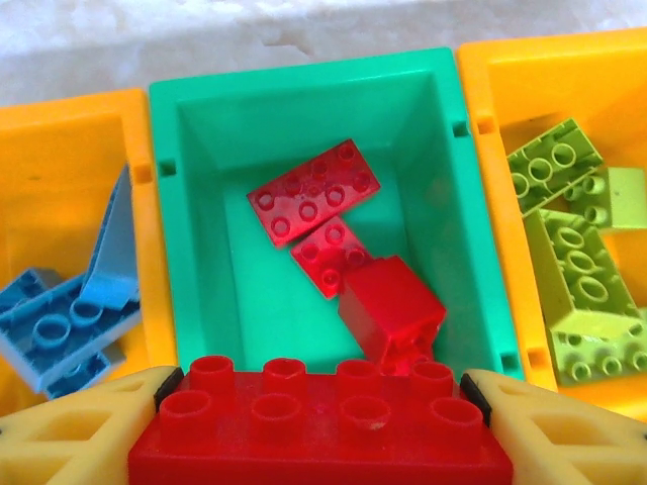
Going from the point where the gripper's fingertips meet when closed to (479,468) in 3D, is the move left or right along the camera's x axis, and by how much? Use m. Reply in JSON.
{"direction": "right", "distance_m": 0.022}

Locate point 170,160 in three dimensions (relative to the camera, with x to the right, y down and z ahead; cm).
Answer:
(-5.3, -3.1, 14.4)

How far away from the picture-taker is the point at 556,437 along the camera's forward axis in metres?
0.06

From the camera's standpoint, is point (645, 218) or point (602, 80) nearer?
point (602, 80)

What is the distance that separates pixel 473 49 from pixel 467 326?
0.11 meters

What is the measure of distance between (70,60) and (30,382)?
0.18 metres

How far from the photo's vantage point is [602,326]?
173 millimetres

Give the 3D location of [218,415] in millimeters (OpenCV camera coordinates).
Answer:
(-16, 28, 65)

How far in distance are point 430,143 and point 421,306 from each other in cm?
6.9

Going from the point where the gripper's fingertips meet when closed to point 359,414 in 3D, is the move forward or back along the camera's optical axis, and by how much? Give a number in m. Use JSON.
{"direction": "back", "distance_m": 0.033}

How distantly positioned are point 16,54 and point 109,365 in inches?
7.36

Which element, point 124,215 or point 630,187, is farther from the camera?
point 630,187

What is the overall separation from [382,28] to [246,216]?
0.14 metres

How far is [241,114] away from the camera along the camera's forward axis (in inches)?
6.32

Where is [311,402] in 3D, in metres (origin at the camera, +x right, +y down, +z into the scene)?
(-0.001, 0.027, 0.069)

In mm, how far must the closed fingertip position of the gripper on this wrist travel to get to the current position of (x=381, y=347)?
81

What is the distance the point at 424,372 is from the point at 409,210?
0.14 meters

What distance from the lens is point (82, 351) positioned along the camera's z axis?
17.5 cm

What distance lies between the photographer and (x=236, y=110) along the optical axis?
0.517ft

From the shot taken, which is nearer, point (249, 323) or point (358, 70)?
point (358, 70)

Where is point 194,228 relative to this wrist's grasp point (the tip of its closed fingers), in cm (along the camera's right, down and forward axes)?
(-4.6, -4.1, 5.3)

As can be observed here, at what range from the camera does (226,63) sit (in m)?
0.23

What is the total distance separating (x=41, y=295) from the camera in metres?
0.18

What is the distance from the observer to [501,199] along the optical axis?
14.4 cm

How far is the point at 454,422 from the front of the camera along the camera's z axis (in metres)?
0.06

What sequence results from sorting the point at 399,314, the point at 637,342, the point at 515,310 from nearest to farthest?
the point at 515,310 → the point at 399,314 → the point at 637,342

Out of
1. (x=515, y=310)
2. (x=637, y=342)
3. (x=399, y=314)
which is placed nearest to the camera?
(x=515, y=310)
